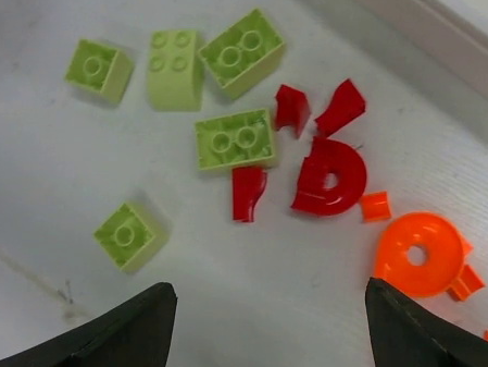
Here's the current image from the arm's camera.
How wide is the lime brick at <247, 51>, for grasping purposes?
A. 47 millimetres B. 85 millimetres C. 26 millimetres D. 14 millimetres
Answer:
A. 47 millimetres
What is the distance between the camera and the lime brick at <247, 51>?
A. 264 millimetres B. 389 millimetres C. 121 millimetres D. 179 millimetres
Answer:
A. 264 millimetres
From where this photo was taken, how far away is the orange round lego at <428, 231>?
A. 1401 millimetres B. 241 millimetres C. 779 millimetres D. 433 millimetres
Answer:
B. 241 millimetres
